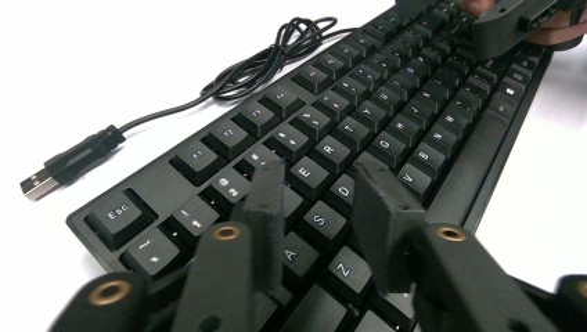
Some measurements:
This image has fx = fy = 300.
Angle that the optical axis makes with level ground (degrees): 52°
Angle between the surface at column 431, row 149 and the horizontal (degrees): 4°
